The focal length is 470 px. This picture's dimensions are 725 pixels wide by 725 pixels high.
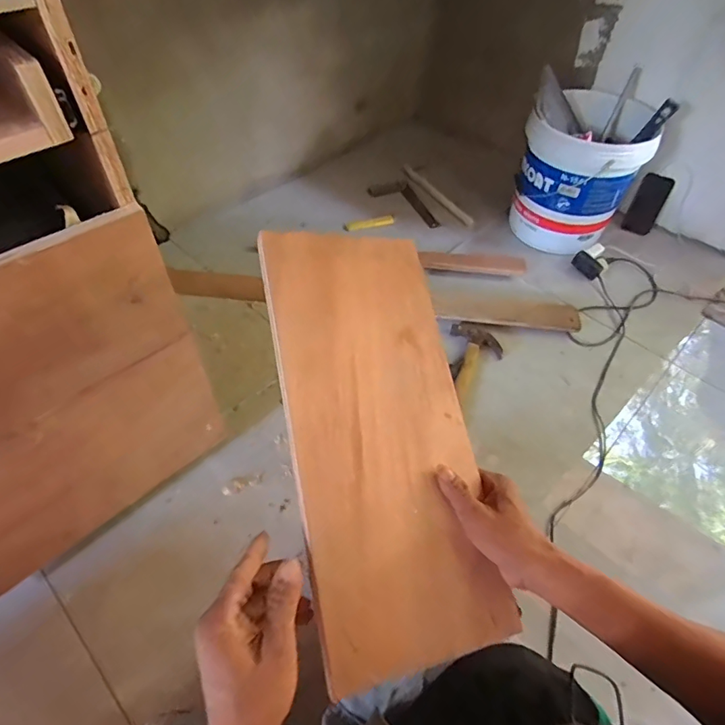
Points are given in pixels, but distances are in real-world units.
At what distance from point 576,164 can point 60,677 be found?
1.397 m

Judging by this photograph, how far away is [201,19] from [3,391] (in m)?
0.996

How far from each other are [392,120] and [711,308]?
43.11 inches

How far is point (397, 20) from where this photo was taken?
1.438m

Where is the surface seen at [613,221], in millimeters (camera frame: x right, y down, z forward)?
(751, -420, 1391)

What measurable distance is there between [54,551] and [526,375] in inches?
37.32

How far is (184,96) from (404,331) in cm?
101.1

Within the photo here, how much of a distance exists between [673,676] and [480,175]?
1.563 m

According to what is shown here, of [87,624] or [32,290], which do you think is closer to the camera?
[32,290]

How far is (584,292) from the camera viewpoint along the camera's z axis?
1.215 metres

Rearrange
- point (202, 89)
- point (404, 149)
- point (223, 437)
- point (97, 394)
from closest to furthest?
1. point (97, 394)
2. point (223, 437)
3. point (202, 89)
4. point (404, 149)

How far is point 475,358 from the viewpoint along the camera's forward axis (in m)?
1.040

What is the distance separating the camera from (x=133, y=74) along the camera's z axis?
1.003m

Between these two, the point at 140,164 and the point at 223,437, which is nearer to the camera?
the point at 223,437

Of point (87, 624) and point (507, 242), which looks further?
point (507, 242)

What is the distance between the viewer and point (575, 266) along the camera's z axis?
125.0 cm

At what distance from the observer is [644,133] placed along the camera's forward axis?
1.139 metres

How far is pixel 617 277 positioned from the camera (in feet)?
3.973

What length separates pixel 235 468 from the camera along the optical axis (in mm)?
873

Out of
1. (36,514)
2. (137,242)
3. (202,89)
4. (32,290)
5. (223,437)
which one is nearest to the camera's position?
(32,290)

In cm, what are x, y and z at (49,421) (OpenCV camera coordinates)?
(-39.0, 7.4, 58.1)

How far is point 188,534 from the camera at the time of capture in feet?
2.642

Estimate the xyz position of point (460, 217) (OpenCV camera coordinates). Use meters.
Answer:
(0.286, -0.422, 1.357)
